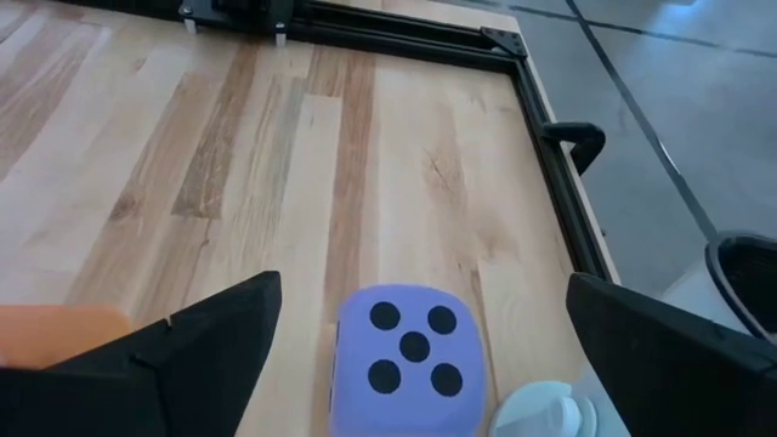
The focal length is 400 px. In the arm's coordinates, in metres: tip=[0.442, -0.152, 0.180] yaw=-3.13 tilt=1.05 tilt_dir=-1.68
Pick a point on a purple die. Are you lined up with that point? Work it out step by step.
Purple die: at (408, 376)
Going straight down, the gripper lands at: (367, 396)
Error right in the picture ≈ 0.021 m
Error up in the picture ≈ 0.011 m
Picture right, in the arm's axes = (cos(yaw), sin(yaw)) = (cos(-3.13), sin(-3.13)) = (-1.000, -0.012)
Picture up, in the arm's axes = (-sin(yaw), cos(yaw)) = (0.012, -1.000)
Move = error right × picture right + error up × picture up = 0.021 × (-1.000, -0.012) + 0.011 × (0.012, -1.000) = (-0.021, -0.011) m
Target = tip + move = (0.442, -0.152) + (-0.021, -0.011) = (0.421, -0.163) m
Distance to move = √((-0.021)² + (-0.011)²) = 0.024 m
Lined up (within 0.02 m)? 0.024 ≥ 0.02, so no
